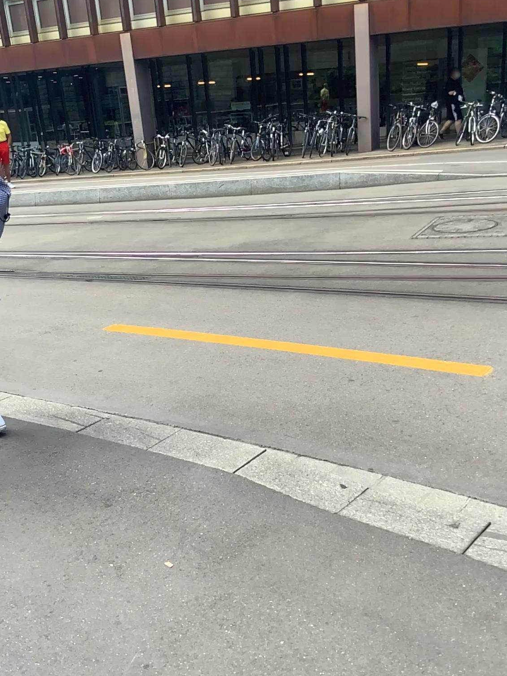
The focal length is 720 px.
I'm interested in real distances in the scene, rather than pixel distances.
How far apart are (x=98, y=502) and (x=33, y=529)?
26 centimetres

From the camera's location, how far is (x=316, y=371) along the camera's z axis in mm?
4197

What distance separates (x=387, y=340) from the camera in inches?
182

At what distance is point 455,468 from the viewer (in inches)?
115

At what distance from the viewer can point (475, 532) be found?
2.45 metres

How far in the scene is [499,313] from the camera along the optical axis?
4.92 m

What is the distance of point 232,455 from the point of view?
3148 mm

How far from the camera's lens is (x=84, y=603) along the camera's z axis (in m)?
2.21

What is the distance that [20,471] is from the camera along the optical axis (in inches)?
123

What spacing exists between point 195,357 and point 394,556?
255cm

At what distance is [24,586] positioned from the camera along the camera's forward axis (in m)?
2.32

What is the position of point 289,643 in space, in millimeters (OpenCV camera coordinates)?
(102, 855, 1974)

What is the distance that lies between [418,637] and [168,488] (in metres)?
1.22

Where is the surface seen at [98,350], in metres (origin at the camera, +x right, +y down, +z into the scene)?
(-1.08, 0.09, 5.02)

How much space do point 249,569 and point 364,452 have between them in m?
1.01

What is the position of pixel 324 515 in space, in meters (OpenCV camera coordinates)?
(0.26, 0.66, 2.62)
